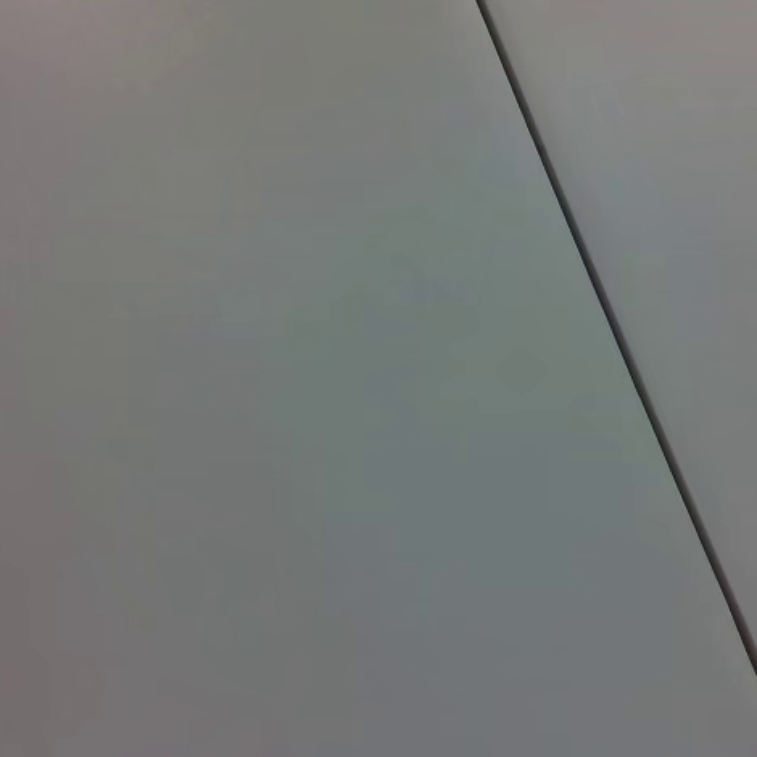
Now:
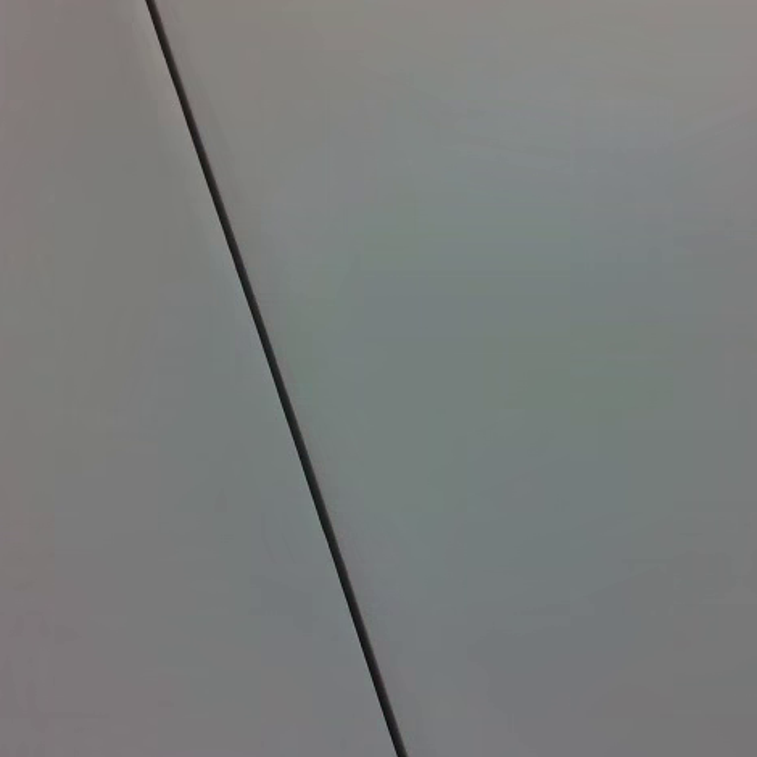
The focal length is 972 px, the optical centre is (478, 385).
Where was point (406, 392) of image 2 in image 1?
[715, 262]
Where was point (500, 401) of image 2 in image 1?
out of view
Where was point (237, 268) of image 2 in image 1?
[541, 151]
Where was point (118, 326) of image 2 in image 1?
[439, 210]
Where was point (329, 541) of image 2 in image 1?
[648, 406]
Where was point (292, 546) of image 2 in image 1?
[613, 410]
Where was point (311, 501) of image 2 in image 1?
[628, 369]
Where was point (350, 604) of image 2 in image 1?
[672, 464]
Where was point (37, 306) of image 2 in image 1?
[368, 195]
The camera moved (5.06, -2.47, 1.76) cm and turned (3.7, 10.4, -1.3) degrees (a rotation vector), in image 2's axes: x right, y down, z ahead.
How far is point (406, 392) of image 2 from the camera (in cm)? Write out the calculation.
Same point in image 1: (715, 262)
Lens distortion: small
Without the rotation = (715, 262) rotated by (-3.7, -10.4, 1.3) degrees = (535, 331)
Parallax in x = 535 - 406 = 129 px
Pixels from centre = 535 - 478 = 57 px
Depth = (focal length * move right - pixels from centre * move ahead) / parallax = (972 * 5.06 - 57 * 1.76) / 129 = (4918.32 - 100.32) / 129 = 4818 / 129 = 37.3 cm
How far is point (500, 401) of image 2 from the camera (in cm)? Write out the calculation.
Same point in image 1: out of view, so can't triangulate
Estimated depth ~ 38.2 cm
